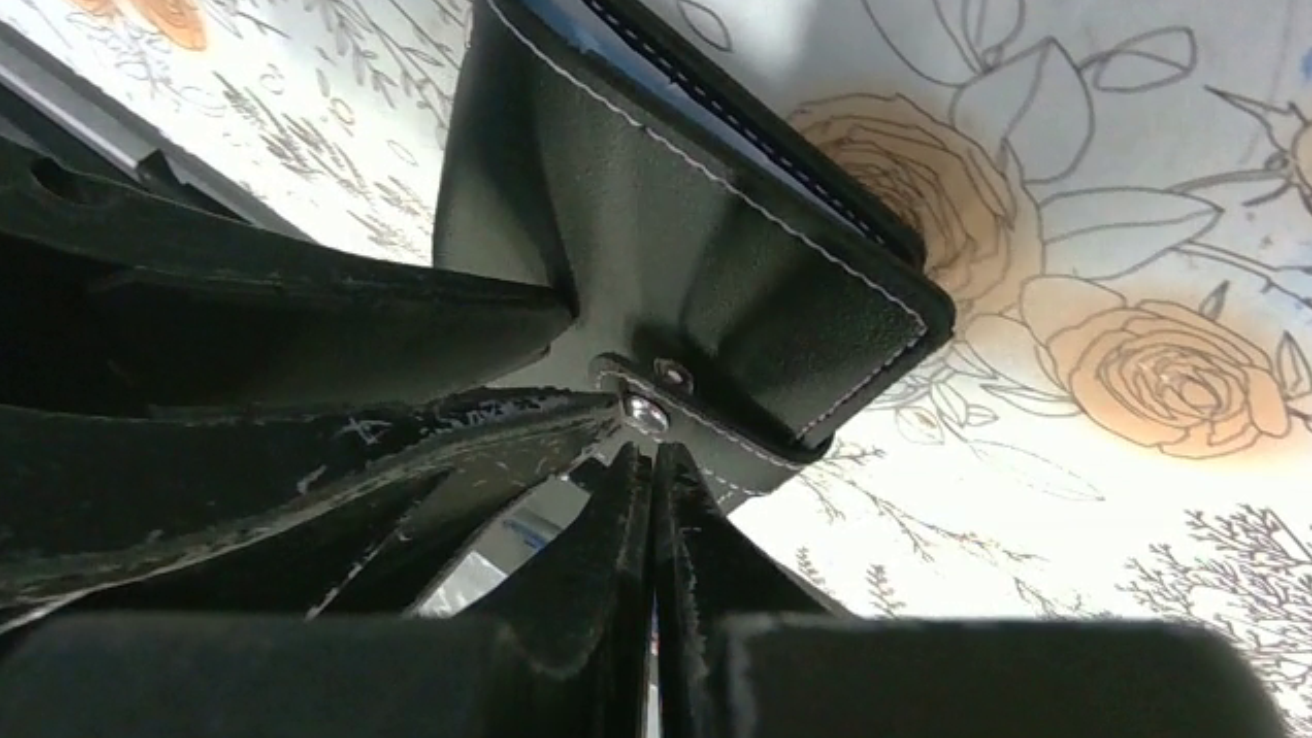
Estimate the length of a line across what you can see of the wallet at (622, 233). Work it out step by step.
Actual span ≈ 7.9 cm
Edge pixels: (457, 95), (845, 419)
Apparent span = √((845 − 457)² + (419 − 95)²) = 505 px
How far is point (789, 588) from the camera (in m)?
0.088
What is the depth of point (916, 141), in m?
0.110
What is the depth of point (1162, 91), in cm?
8.9
